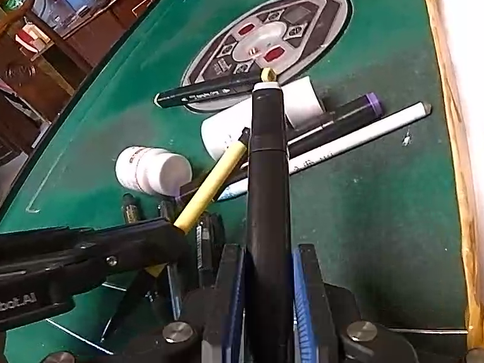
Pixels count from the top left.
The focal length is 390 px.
A gripper closing on the white bottle at column 153, row 171 needs an opening of about 33 millimetres.
